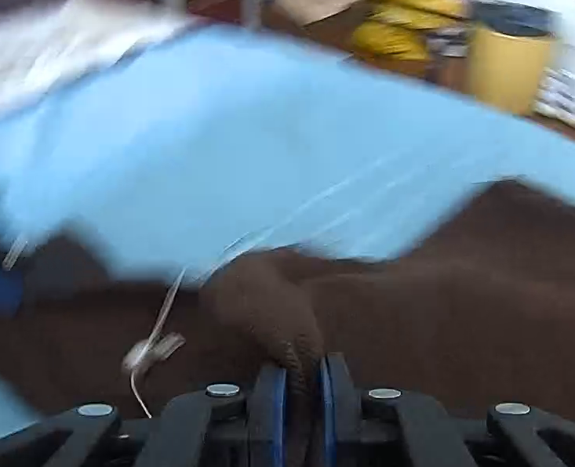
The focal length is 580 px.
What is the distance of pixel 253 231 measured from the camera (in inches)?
14.01

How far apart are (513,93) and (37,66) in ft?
3.682

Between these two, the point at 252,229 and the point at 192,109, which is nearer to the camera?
the point at 252,229

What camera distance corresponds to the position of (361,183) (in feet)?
1.310

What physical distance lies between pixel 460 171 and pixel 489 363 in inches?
9.54

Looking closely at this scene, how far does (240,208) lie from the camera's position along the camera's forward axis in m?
0.377

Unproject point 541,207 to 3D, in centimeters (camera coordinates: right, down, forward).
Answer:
(12.5, -1.3, 26.9)

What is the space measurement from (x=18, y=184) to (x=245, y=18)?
137.7 cm

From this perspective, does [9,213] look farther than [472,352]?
Yes

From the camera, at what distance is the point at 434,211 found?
371 millimetres

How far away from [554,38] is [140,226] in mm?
1228

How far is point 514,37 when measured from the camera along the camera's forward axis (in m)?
1.225

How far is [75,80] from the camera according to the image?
54.8cm

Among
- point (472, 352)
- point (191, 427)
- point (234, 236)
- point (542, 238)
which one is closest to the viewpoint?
point (191, 427)

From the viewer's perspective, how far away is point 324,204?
379mm

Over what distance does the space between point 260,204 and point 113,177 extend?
114 mm

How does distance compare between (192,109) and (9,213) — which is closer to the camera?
(9,213)

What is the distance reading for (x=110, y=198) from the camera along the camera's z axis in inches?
15.25

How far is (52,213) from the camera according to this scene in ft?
1.230

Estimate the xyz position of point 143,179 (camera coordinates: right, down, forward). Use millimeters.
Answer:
(-102, -38, 406)

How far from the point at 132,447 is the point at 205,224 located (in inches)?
11.21

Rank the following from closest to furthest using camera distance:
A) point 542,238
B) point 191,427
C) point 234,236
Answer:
point 191,427
point 542,238
point 234,236

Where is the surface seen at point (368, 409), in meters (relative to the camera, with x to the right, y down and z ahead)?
(0.014, 0.030, 0.096)
